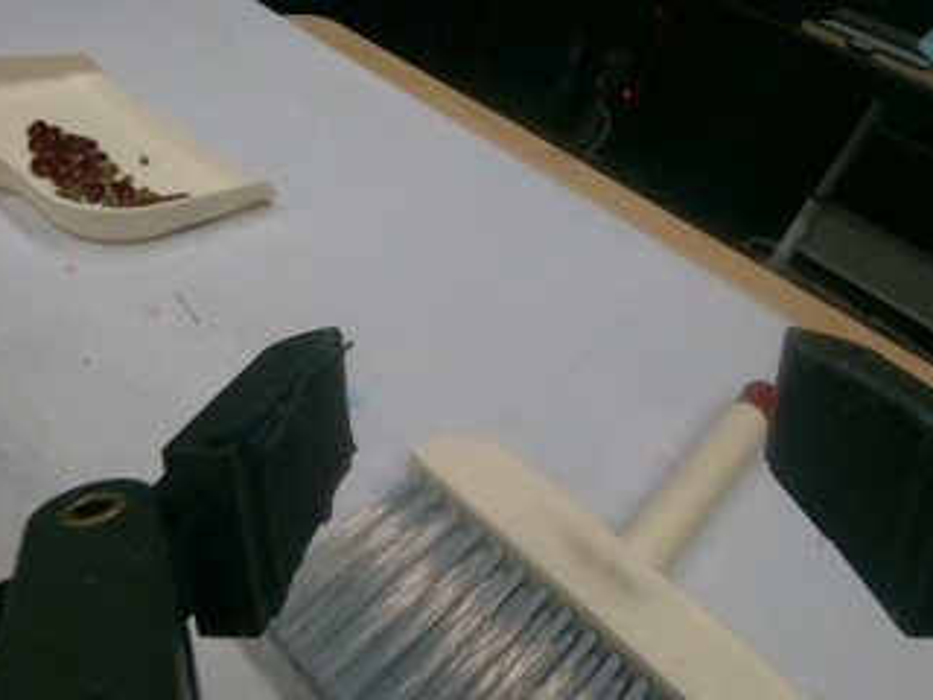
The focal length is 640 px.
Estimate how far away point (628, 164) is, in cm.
207.3
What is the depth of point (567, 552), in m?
0.21
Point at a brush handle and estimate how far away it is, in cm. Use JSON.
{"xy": [674, 508], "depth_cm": 23.8}
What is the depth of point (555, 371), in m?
0.31
